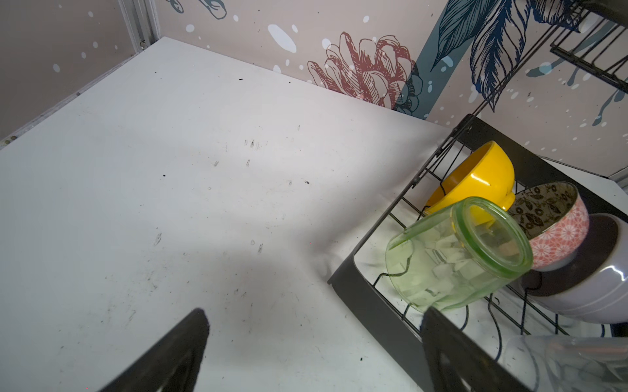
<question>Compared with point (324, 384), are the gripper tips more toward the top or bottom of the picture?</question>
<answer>Top.</answer>
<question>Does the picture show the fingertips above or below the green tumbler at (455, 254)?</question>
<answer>Below.</answer>
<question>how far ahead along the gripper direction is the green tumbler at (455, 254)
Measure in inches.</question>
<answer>3.0 in.</answer>
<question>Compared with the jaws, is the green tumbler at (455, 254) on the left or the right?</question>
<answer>Right.</answer>
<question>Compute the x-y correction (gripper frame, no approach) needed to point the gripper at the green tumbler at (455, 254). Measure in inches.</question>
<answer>4.6 in right, 1.4 in down.</answer>
